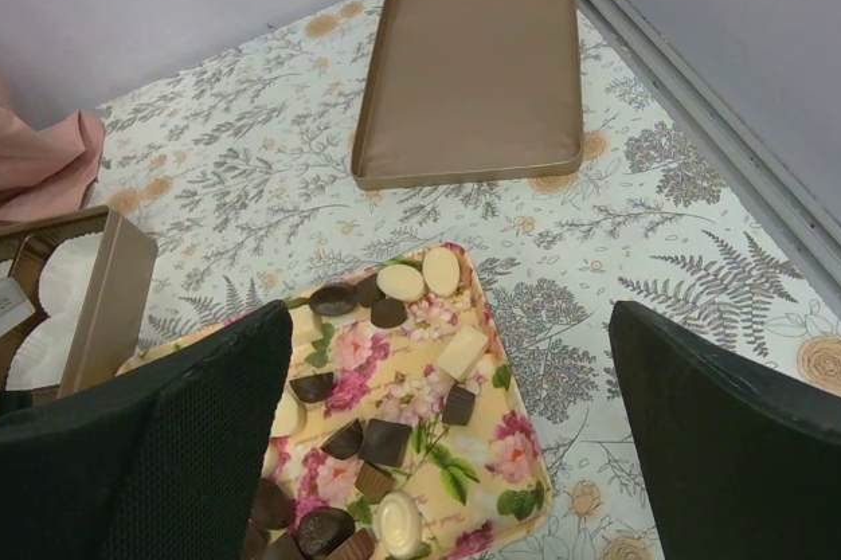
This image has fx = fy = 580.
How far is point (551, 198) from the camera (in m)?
0.469
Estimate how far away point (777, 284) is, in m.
0.391
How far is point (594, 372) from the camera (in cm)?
38.7
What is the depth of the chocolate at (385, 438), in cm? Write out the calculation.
True size ~ 2.7 cm
Edge pixels: (379, 464), (390, 421)
Size in the image = sqrt((390 - 379)**2 + (464 - 421)**2) = 44 px
Distance from the camera = focal length * true size / size in the image = 580 * 2.7 / 44 = 35.6 cm
